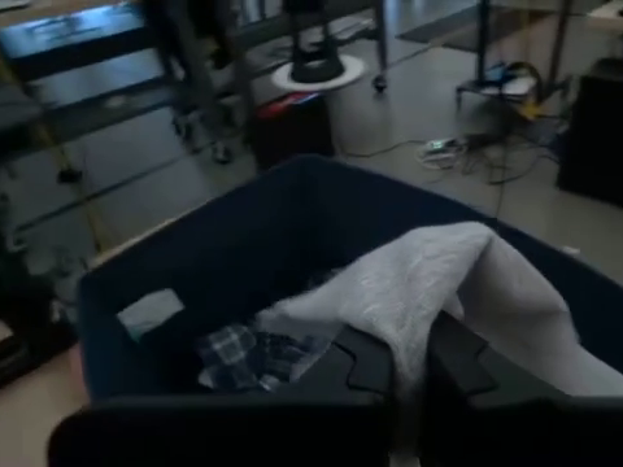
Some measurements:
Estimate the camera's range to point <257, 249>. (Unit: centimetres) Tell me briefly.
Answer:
Depth: 47.6 cm.
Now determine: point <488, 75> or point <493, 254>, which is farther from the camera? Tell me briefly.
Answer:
Probably point <488, 75>.
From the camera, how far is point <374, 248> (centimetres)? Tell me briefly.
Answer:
Depth: 45.2 cm.
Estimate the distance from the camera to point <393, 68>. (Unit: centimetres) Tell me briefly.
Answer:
About 350.6 cm.
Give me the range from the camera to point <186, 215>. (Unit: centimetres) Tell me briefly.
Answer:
Roughly 41.6 cm.
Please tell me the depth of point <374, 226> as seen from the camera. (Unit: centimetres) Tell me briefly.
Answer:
44.4 cm, roughly.
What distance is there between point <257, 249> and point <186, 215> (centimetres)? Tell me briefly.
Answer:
Roughly 9.1 cm in a straight line.
